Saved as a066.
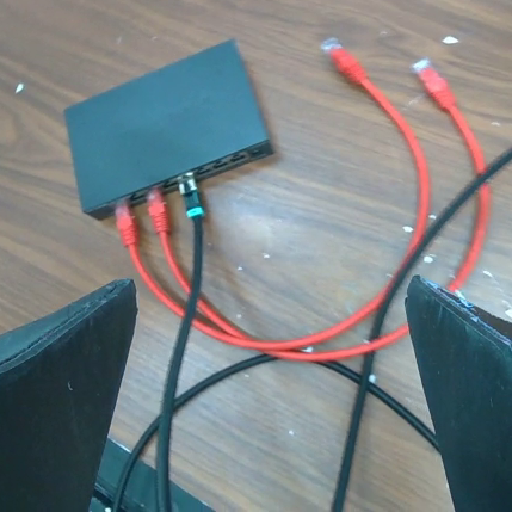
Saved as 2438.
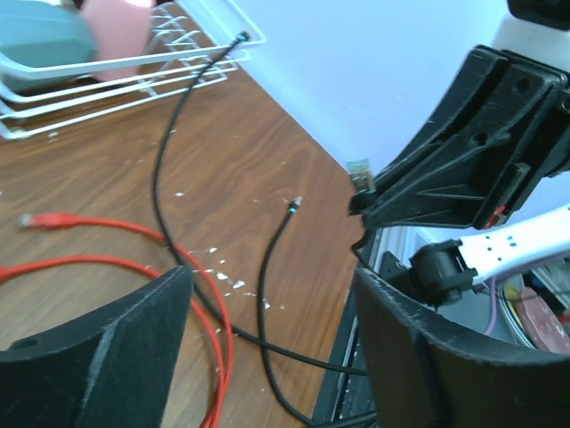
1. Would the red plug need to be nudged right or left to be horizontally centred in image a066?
left
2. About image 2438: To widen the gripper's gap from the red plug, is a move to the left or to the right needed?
right
